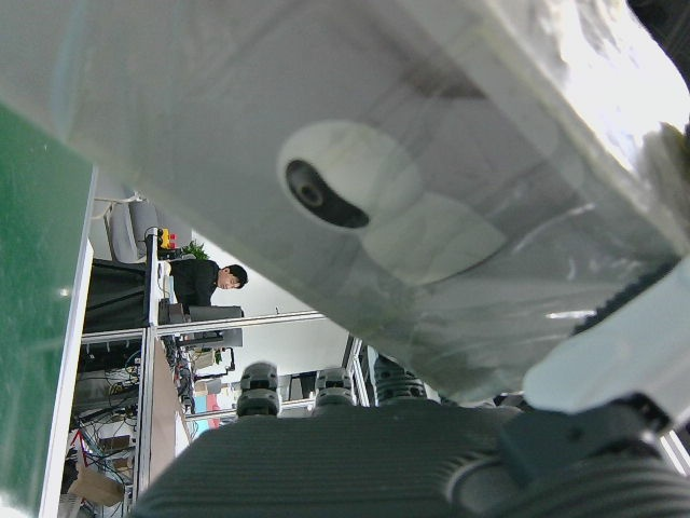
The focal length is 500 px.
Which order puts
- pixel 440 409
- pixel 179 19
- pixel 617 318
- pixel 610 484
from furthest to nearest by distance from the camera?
pixel 179 19 → pixel 440 409 → pixel 617 318 → pixel 610 484

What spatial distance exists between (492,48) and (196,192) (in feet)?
0.417

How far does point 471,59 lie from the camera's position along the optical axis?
152mm

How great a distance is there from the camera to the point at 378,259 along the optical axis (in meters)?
0.186

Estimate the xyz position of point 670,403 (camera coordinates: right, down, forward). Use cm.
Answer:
(6.4, 2.8, 9.8)

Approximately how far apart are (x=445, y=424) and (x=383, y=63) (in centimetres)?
11.2

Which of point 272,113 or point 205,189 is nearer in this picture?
point 272,113

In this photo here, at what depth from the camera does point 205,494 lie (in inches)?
4.14

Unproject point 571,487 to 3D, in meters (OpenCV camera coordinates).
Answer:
(0.039, 0.039, 0.086)

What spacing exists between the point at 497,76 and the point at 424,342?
0.088m

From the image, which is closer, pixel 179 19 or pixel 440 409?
pixel 440 409

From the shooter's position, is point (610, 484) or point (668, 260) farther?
point (668, 260)

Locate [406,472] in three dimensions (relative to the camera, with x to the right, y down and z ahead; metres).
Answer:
(0.013, 0.045, 0.106)

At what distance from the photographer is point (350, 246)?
0.620 ft

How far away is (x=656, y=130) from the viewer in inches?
7.72

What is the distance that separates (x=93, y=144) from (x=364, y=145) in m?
0.118

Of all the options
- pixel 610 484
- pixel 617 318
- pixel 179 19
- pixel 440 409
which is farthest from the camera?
pixel 179 19

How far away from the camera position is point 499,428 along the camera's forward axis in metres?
0.120

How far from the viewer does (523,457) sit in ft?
0.325

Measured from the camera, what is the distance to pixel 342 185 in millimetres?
191

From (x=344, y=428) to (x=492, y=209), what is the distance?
3.97 inches

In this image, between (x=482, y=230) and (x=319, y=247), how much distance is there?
0.211 ft

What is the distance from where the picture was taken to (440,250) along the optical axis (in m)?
0.203
